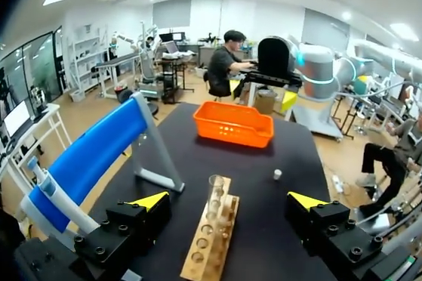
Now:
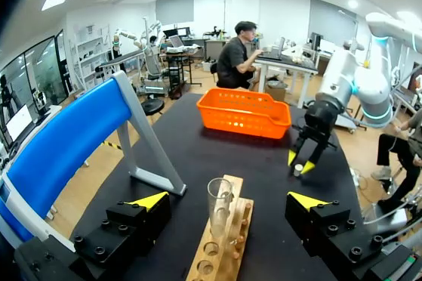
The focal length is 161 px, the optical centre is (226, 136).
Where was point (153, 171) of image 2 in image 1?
[156, 172]
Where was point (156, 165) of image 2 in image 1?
[159, 166]
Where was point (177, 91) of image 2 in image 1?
[169, 96]
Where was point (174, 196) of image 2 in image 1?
[175, 192]
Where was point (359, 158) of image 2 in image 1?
[344, 166]
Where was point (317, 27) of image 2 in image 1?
[310, 37]
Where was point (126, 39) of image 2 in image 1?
[123, 42]
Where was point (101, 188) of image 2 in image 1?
[108, 185]
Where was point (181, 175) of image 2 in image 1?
[180, 175]
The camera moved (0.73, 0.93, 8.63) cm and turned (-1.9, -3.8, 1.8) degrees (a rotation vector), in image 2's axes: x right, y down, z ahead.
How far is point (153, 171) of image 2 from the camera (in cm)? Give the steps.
Same point in image 1: (156, 172)
Lens distortion: too large to triangulate
Depth ≈ 38.4 cm
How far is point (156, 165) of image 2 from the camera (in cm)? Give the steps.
Same point in image 1: (159, 166)
Lens distortion: too large to triangulate
Depth ≈ 40.2 cm
